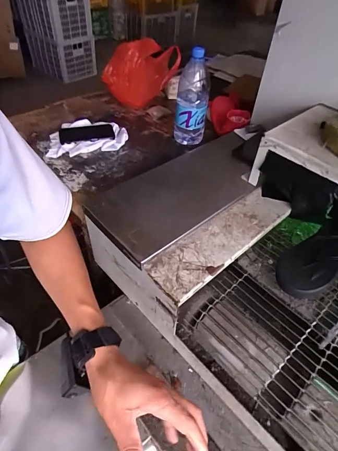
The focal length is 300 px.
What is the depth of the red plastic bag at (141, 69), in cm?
104.1
